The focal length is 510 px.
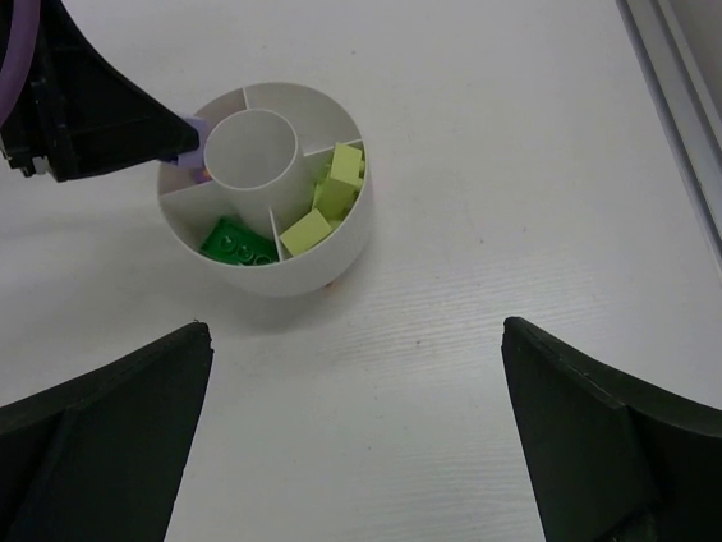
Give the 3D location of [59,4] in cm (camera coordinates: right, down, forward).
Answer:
(-13.7, -12.1, 22.9)

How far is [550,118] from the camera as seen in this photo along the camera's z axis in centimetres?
44.9

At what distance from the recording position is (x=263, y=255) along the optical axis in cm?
38.7

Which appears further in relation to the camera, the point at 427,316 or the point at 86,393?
the point at 427,316

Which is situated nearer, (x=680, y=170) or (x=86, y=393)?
(x=86, y=393)

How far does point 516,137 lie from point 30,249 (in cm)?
44.7

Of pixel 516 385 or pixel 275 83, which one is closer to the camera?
pixel 516 385

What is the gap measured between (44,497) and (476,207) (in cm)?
39.0

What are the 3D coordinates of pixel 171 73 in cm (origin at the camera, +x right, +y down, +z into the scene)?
(-19.0, -19.9, 50.7)

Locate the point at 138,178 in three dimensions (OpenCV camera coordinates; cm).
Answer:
(-20.5, -8.6, 46.9)

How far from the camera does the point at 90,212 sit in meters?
0.46

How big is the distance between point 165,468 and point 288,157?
27.3 centimetres

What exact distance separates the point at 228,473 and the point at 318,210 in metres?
0.20

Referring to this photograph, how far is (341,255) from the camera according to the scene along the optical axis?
0.36 metres

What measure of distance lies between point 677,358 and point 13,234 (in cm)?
57.0

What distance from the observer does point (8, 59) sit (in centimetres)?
20.2

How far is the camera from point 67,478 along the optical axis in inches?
3.19

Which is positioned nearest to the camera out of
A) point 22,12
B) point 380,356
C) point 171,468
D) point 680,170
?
point 171,468

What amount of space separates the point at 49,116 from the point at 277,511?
289 mm

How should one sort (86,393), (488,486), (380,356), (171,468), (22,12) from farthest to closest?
(380,356) → (488,486) → (22,12) → (171,468) → (86,393)

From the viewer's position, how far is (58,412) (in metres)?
0.08

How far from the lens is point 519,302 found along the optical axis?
39.6cm

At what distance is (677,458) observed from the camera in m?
0.06
